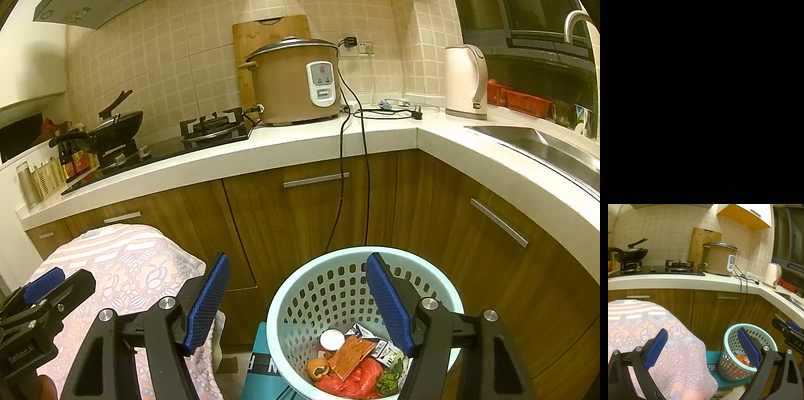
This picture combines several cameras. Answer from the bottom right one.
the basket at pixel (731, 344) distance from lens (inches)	18.5
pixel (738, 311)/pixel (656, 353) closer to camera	pixel (656, 353)
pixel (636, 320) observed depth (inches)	10.2
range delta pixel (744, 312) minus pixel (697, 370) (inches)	18.7
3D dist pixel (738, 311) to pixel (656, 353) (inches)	24.2
